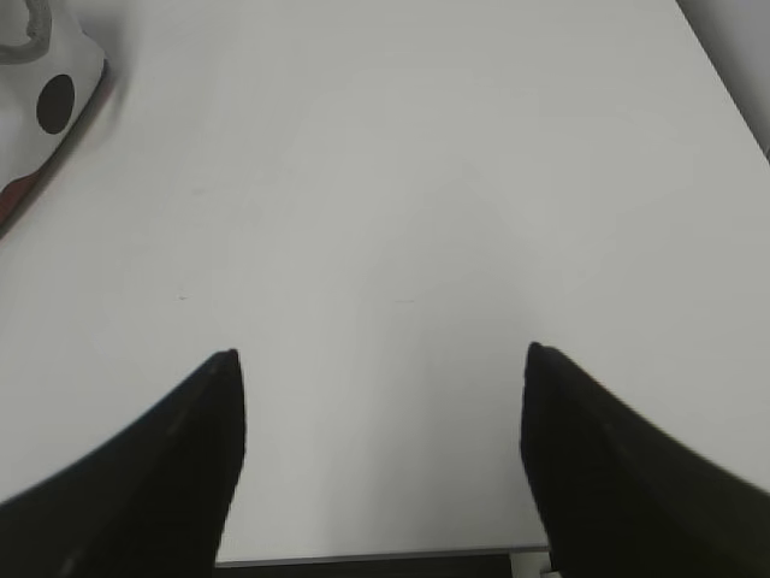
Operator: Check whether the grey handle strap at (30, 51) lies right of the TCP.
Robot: no
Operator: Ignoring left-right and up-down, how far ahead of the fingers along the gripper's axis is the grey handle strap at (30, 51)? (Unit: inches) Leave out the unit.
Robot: 13.6
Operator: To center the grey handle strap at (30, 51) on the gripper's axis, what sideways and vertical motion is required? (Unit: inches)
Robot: left 9.3; up 1.5
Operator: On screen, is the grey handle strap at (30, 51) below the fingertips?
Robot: no
